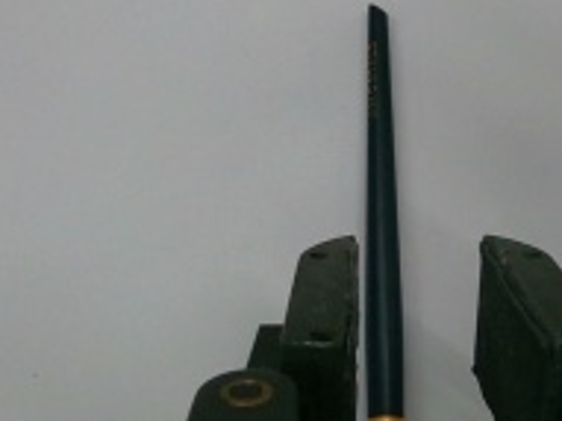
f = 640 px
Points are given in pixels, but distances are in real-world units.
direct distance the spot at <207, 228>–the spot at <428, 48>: 7.3 cm
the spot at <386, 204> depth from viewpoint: 14.6 cm
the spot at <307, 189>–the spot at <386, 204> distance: 1.9 cm
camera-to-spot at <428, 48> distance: 16.6 cm
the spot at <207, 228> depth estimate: 15.1 cm
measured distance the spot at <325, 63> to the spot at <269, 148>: 2.9 cm
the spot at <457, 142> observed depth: 15.2 cm
